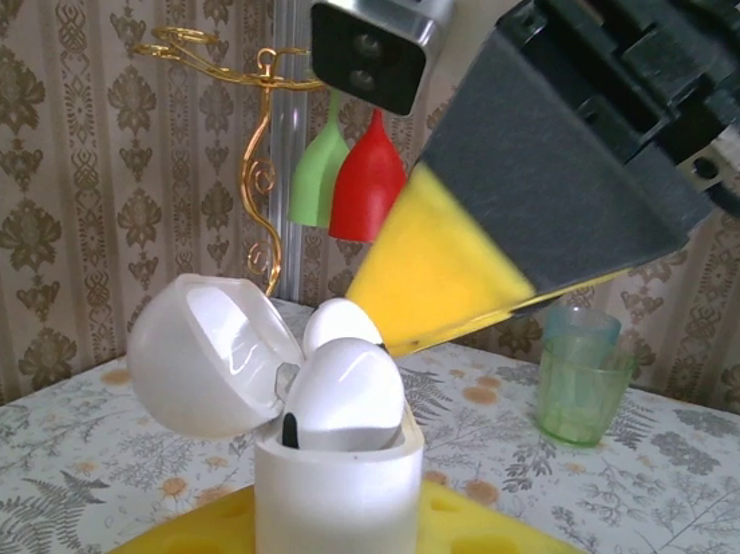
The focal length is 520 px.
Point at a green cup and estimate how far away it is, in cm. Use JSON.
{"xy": [585, 374], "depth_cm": 47.5}
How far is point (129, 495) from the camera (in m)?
0.409
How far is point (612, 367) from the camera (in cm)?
51.4
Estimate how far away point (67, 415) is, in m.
0.508
